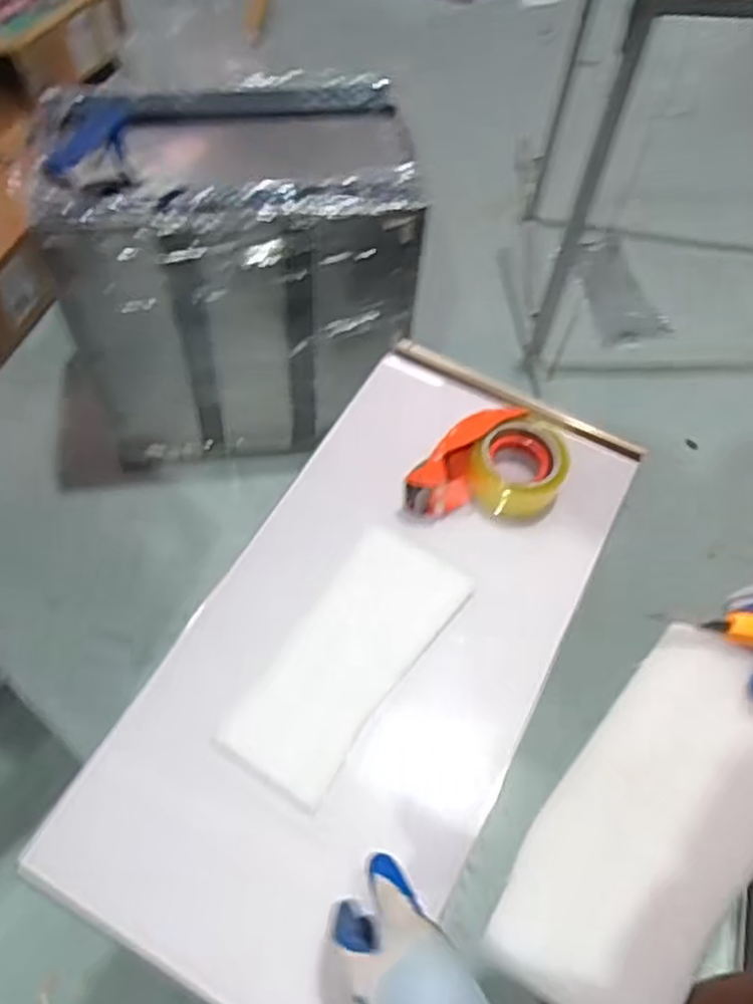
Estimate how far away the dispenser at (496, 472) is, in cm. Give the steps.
Edge pixels: (409, 472), (568, 472)
Physical size: about 18.3 cm
Apparent size = 568 - 409 = 159 px
Focal length: about 780 px
Depth = focal length * physical size / apparent size = 780 * 18.3 / 159 = 89.8 cm
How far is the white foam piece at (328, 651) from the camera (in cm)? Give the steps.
Edge pixels: (423, 549), (260, 777)
Physical size: about 29.0 cm
Apparent size = sqrt((423 - 260)^2 + (777 - 549)^2) = 280 px
Depth = focal length * physical size / apparent size = 780 * 29.0 / 280 = 80.8 cm
